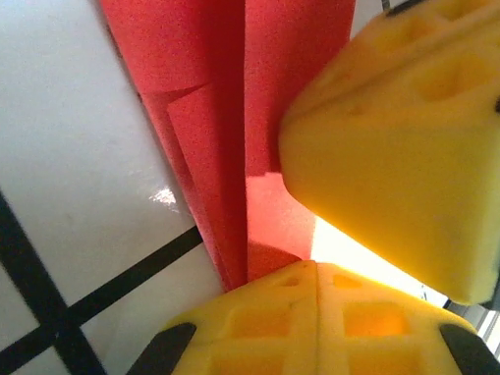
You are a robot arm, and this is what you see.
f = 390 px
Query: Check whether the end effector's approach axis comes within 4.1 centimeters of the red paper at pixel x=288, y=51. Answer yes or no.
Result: no
